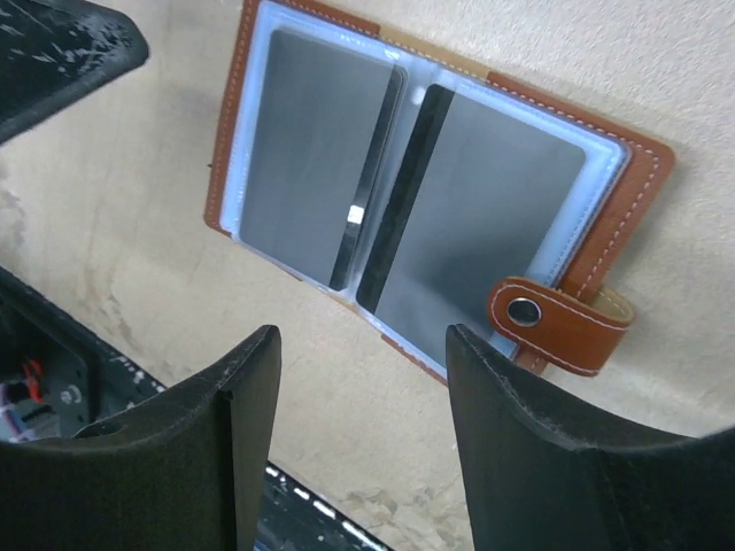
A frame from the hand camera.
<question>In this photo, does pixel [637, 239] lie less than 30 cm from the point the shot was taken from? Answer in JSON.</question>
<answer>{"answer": true}</answer>
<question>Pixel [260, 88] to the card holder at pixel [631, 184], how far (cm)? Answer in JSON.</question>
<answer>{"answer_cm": 13.1}</answer>
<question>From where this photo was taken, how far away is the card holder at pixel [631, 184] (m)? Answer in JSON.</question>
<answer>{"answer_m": 0.134}</answer>
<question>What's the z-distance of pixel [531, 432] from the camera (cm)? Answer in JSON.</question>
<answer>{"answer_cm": 7.3}</answer>
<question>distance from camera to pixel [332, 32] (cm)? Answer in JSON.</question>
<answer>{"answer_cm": 16.8}</answer>
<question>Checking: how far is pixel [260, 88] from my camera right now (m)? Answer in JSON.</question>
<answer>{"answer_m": 0.187}</answer>
